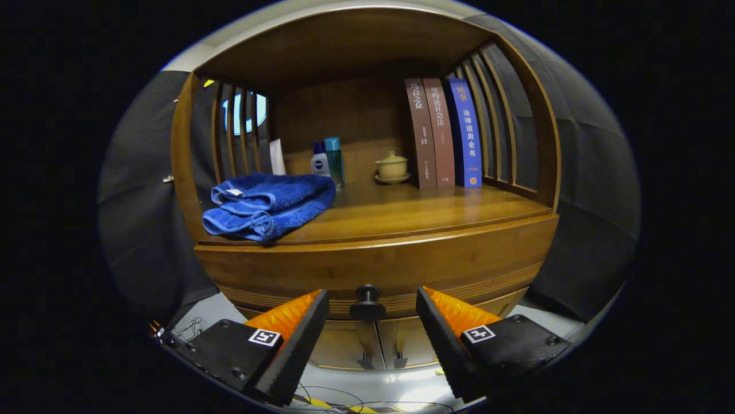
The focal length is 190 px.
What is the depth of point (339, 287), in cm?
19.0
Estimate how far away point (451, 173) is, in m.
0.339
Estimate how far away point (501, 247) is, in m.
0.171
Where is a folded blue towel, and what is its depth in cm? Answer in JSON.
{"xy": [266, 205], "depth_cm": 20.6}
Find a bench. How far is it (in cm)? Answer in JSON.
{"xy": [413, 209], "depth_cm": 24.4}
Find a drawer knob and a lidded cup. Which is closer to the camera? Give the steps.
Drawer knob: pixel (367, 301), depth: about 16.8 cm
Lidded cup: pixel (392, 166), depth: about 39.6 cm
Comparison: 16.8 < 39.6
Closer to the camera: drawer knob
